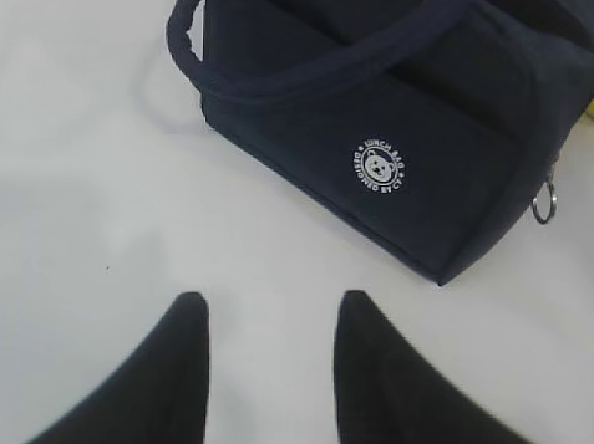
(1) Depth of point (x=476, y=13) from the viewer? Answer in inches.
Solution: Its depth is about 11.2in.
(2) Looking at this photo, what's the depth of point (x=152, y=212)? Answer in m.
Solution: Its depth is about 0.441m.
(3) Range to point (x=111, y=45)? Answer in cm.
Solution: The depth is 52.6cm.
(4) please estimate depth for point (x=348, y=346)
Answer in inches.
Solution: The camera is 4.1in from point (x=348, y=346).
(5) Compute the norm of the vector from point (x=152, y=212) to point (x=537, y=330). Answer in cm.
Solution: The distance is about 27.2cm.
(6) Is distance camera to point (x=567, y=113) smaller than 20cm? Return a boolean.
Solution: False
